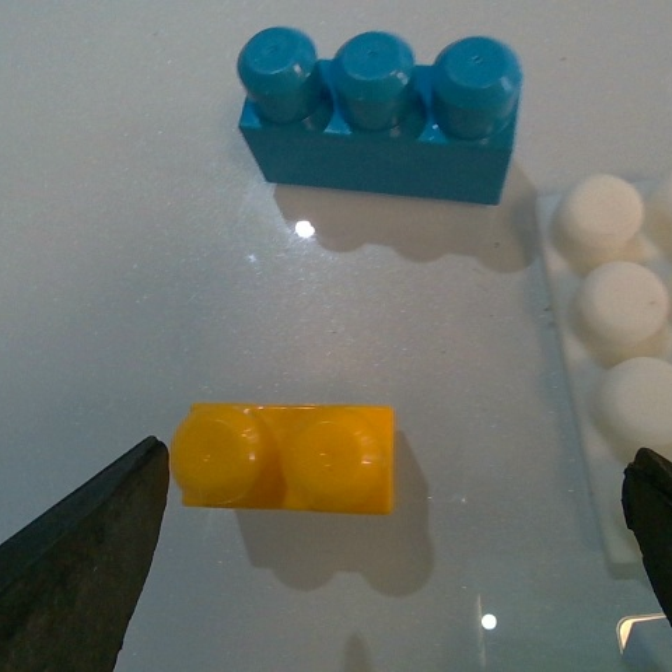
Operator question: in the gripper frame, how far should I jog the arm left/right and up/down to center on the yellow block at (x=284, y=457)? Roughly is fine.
left 0.02 m and down 0.03 m

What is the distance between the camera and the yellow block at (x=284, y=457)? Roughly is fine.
approx. 0.15 m

